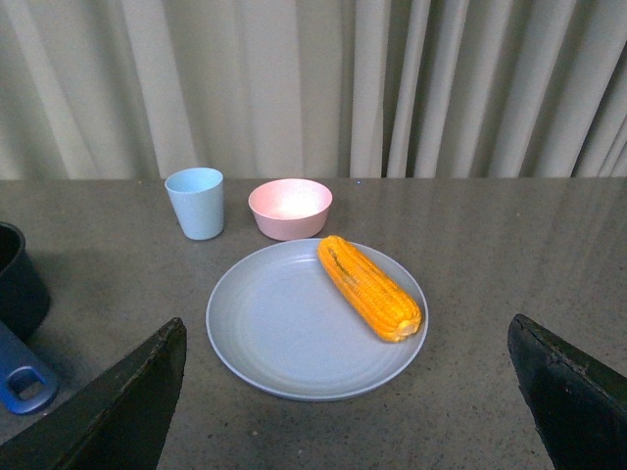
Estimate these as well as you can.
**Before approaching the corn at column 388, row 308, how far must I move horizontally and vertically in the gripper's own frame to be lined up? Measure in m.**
0.063 meters right and 0.175 meters down

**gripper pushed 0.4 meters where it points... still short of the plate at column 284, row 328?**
nope

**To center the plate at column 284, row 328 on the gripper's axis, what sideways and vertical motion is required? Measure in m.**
0.039 meters left and 0.214 meters down

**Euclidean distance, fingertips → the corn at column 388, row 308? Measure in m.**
0.284 meters

